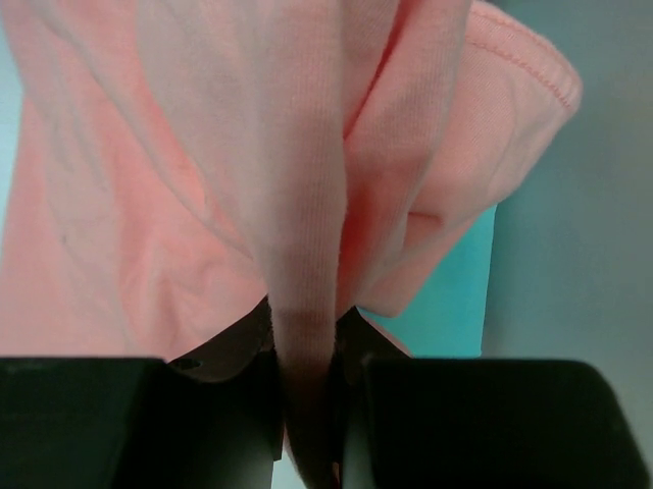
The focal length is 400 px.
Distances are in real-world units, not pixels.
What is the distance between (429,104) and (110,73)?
0.602 ft

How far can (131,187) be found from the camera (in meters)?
0.205

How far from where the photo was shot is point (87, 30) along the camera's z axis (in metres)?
0.201

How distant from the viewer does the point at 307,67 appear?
0.068m

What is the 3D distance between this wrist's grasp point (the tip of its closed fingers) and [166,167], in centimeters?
10.1

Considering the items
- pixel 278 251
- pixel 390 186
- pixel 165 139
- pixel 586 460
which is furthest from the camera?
pixel 165 139

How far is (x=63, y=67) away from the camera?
21.1 centimetres

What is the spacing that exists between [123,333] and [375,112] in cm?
18.2

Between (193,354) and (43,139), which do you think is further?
(43,139)

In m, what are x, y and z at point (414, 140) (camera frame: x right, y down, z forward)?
(0.020, -0.025, 0.090)

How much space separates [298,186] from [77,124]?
0.196 meters

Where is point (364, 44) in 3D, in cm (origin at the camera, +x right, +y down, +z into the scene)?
(0.8, -4.2, 8.0)

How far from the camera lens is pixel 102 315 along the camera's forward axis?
0.690ft

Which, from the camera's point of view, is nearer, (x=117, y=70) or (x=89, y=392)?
(x=89, y=392)

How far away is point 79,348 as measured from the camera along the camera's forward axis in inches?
8.56

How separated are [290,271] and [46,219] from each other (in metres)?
0.201

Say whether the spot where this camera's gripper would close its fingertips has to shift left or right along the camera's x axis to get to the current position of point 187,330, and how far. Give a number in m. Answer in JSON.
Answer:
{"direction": "left", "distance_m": 0.064}

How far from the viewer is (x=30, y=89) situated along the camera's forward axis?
8.45 inches

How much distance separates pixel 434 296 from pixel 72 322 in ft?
0.674

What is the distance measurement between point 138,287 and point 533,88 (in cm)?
19.7

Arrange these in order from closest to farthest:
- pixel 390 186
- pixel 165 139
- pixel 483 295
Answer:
pixel 390 186, pixel 165 139, pixel 483 295

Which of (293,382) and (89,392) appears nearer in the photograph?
(89,392)

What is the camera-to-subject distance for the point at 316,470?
0.318ft

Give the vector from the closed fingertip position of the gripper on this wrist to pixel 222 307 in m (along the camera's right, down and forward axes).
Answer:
(-0.045, 0.011, 0.046)

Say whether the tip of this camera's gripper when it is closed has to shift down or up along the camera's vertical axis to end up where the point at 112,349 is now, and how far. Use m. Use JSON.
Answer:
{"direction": "down", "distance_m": 0.037}

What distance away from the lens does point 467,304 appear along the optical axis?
24.4cm

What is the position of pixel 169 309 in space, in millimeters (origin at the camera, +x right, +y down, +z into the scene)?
(-79, 29, 200)
